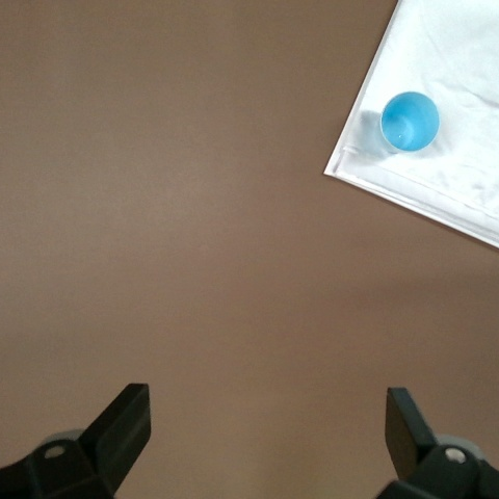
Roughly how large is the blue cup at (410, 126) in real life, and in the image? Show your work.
True span ~ 7.9 cm
Edge pixels: (410, 92), (410, 151)
Span in pixels = 151 - 92 = 59 px
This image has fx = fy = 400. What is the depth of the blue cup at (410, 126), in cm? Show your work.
Depth = focal length * true span / span in pixels = 400 * 7.9 / 59 = 53.6 cm
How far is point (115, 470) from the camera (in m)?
0.123
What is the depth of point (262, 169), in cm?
60.4
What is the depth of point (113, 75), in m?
0.591
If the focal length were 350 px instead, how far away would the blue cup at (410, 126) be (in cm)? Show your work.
Depth = focal length * true span / span in pixels = 350 * 7.9 / 59 = 46.9 cm
